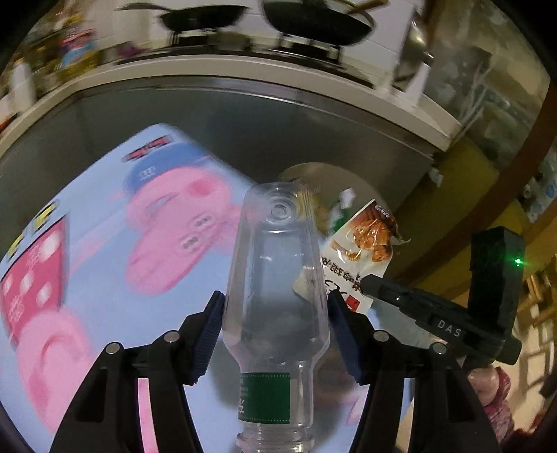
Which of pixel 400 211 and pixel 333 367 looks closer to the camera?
pixel 333 367

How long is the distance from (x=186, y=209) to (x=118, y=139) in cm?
59.3

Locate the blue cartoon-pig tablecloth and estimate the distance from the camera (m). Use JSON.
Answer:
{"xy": [104, 237], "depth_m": 0.199}

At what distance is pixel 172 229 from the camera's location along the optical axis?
0.740ft

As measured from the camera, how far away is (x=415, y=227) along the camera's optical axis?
0.494 m

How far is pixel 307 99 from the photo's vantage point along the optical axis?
38.3cm

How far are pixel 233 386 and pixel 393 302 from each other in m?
0.160

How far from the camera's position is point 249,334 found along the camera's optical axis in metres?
0.096

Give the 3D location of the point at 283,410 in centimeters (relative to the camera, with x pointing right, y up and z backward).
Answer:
(0.3, -6.9, -6.6)

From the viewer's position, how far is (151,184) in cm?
25.2

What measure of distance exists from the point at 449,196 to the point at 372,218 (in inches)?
14.30

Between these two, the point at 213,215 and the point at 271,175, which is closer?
the point at 213,215

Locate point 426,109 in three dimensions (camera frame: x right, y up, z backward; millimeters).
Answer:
(439, 376, -414)

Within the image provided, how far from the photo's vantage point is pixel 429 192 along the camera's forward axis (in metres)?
0.453

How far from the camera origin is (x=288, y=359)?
0.086 meters

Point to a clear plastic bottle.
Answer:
(274, 278)

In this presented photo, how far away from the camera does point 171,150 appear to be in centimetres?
28.9

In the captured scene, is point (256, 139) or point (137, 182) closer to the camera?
point (137, 182)

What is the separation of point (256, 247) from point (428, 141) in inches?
19.70
